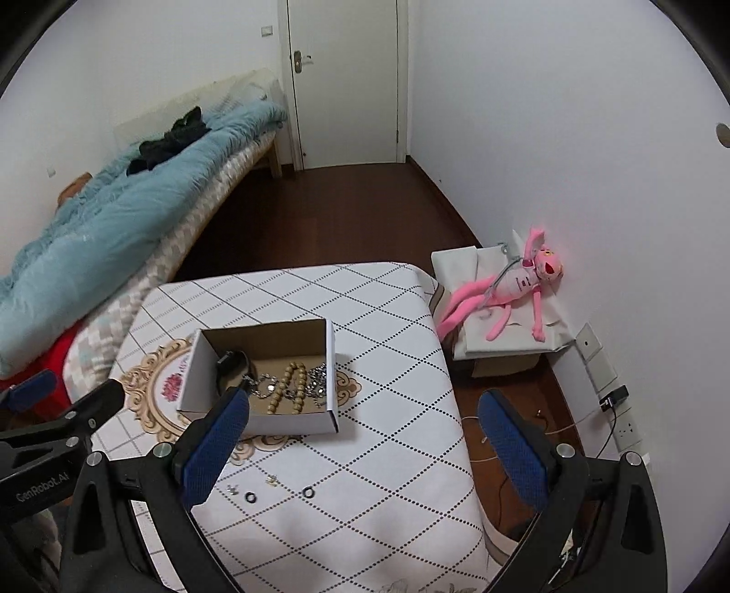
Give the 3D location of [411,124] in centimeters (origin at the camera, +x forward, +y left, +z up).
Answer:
(180.9, -37.0, 143.0)

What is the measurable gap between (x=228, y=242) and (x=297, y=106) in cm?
122.5

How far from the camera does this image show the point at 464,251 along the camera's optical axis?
2.923ft

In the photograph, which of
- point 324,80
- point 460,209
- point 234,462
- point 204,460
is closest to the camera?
point 204,460

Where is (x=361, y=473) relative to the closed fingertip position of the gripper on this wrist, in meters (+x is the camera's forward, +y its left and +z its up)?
(0.142, 0.003, -0.142)

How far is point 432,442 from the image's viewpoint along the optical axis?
0.955ft

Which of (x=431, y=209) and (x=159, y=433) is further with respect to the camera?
(x=431, y=209)

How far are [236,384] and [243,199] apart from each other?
179.5cm

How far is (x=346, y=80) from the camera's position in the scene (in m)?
1.556

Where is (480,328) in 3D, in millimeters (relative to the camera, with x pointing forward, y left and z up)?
(707, -313, -51)

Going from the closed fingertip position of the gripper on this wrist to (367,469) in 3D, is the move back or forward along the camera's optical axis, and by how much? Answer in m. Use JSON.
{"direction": "forward", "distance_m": 0.145}

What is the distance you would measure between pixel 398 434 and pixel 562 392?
669 millimetres

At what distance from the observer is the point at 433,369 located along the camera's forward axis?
35.6cm

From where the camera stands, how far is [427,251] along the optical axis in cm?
127.6

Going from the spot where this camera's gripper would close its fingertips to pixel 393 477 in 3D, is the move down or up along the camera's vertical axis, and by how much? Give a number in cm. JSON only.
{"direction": "down", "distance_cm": 14.6}

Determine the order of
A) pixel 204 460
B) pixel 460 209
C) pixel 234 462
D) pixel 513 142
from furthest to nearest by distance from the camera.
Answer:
pixel 460 209 → pixel 513 142 → pixel 234 462 → pixel 204 460

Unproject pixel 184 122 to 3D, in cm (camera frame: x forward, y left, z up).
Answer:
(118.6, 111.1, 116.1)

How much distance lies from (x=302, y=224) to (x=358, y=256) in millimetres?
431

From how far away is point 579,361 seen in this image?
59.2cm

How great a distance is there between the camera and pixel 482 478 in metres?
0.601

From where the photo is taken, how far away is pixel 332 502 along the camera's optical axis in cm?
24.8

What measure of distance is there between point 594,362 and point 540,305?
23.2cm

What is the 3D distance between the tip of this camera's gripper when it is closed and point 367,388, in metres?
0.224

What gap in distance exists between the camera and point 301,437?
0.300m

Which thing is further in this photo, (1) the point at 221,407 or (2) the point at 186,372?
(2) the point at 186,372

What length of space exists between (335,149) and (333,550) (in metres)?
2.361
